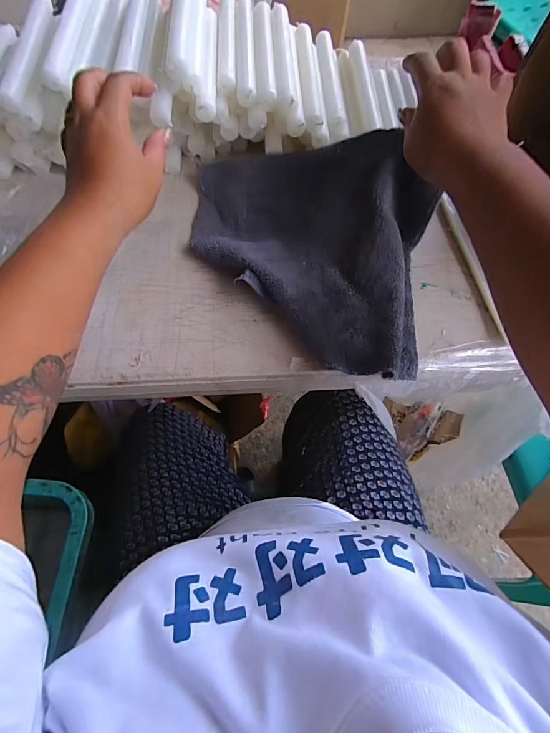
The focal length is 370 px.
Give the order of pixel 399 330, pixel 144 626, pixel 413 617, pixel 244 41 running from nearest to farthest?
1. pixel 413 617
2. pixel 144 626
3. pixel 399 330
4. pixel 244 41

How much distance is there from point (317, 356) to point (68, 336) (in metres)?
0.232

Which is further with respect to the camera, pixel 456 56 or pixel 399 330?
pixel 399 330

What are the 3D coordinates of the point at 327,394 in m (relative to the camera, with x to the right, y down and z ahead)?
(0.083, 0.045, 0.585)

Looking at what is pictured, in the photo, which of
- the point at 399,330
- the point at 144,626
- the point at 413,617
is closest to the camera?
the point at 413,617

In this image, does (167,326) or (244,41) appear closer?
(167,326)

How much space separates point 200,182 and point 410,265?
0.296m

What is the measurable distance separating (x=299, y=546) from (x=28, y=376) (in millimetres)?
197

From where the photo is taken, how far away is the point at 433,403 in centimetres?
74.6

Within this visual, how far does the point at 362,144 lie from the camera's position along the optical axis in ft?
1.372

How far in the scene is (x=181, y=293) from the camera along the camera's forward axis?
0.424m

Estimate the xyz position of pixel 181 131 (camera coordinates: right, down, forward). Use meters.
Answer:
(-0.122, -0.305, 0.477)

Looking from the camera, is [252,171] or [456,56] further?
[252,171]

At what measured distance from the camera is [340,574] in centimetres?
19.2

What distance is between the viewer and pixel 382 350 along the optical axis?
38.7cm

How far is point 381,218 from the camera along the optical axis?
42.1 centimetres

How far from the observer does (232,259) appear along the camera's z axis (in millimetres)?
407

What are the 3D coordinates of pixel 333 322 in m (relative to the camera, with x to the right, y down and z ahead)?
(0.065, -0.049, 0.407)

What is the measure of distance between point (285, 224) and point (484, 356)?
0.277 metres

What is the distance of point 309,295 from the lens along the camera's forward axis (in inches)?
15.86

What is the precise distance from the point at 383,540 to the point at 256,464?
0.890 meters

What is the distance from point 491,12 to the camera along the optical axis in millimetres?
529

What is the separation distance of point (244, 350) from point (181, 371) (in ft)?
0.231
